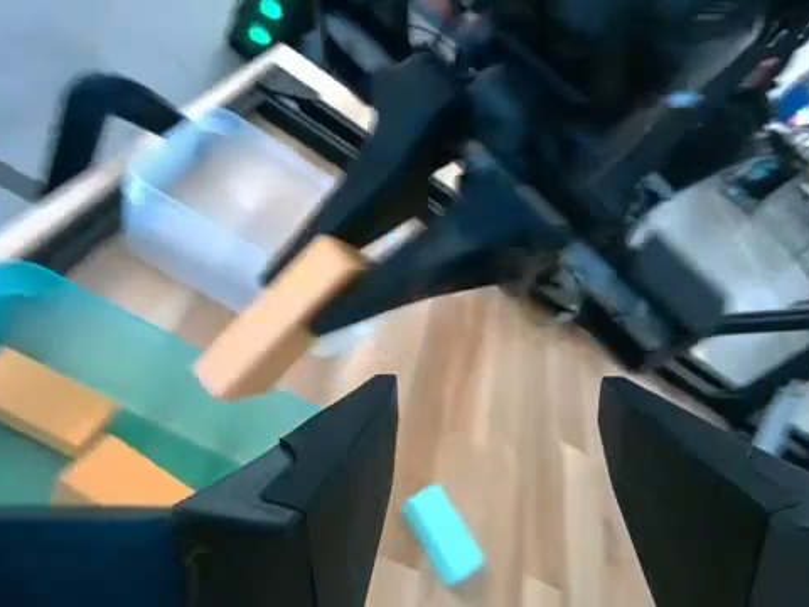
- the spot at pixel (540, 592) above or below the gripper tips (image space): Below
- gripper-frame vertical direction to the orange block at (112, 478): Down
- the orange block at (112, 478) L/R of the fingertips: Left
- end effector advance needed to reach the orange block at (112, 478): 113 mm
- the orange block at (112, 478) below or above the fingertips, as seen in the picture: Below
